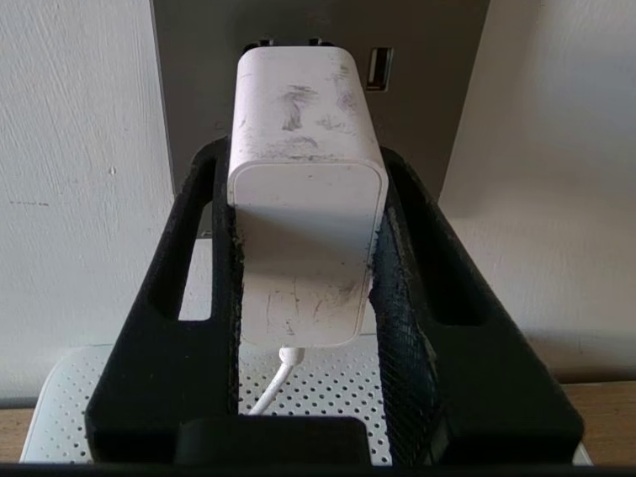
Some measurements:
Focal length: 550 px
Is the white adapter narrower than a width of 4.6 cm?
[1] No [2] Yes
2
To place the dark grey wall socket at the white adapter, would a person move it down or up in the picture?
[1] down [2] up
1
